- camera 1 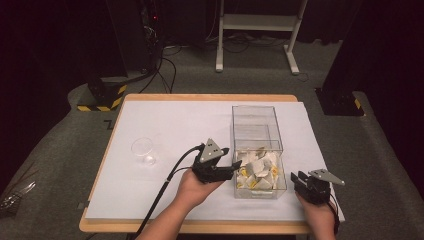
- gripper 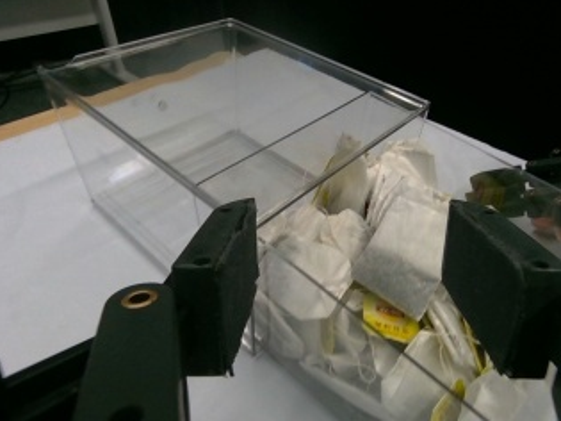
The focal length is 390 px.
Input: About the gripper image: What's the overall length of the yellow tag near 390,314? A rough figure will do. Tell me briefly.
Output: Approximately 3 cm.
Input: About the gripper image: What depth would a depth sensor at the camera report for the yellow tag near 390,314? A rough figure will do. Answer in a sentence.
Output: The yellow tag near 390,314 sits about 19 cm away.
